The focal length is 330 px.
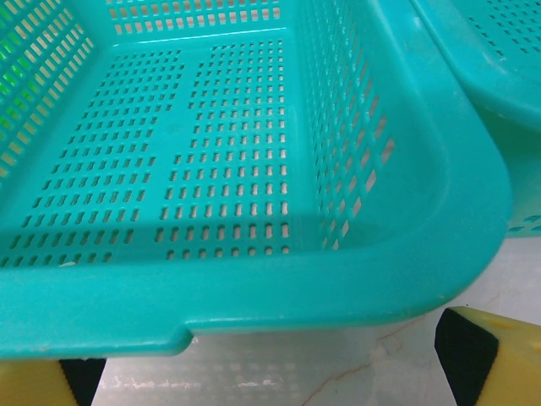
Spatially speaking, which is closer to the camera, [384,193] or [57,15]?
[384,193]

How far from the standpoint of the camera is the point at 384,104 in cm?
10.0

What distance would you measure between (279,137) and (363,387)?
15.5cm

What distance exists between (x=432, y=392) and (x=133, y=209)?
179mm

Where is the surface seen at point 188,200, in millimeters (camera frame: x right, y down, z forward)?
(-49, -1, 202)

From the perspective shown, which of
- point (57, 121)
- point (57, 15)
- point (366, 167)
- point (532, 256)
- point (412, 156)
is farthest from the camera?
point (57, 15)

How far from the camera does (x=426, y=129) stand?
0.075m

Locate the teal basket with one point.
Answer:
(254, 309)

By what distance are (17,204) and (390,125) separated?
23.0 centimetres

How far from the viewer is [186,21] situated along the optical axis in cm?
32.1

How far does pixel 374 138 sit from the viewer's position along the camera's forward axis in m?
0.107

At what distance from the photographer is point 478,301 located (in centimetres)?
15.2

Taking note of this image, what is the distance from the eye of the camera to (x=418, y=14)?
106 mm

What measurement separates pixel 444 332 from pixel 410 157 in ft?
0.164

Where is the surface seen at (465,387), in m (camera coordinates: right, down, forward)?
(0.049, 0.046, 0.082)

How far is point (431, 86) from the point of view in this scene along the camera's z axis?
0.268 ft

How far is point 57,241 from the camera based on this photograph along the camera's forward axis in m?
0.194

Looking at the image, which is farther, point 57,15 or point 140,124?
point 57,15
